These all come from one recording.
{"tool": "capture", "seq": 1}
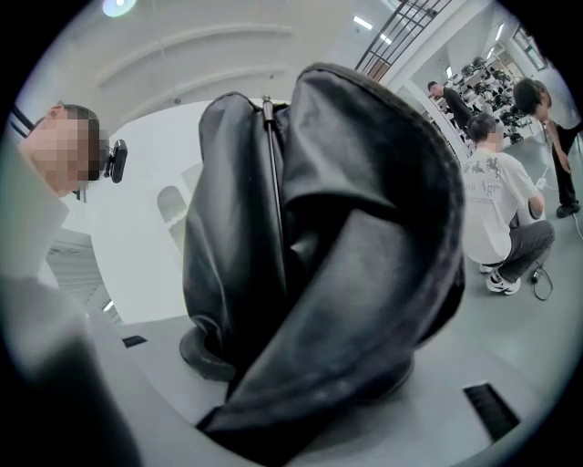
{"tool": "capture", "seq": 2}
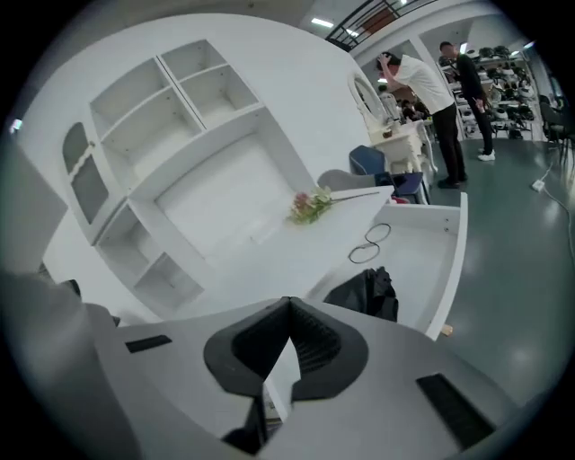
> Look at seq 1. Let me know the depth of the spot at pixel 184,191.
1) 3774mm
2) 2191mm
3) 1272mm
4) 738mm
4
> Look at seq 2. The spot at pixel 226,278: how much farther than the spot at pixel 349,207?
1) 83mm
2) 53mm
1
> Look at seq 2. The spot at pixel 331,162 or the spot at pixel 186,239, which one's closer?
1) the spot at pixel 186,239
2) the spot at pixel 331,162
1
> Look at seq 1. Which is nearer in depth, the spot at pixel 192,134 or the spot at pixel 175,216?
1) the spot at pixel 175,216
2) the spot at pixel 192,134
1
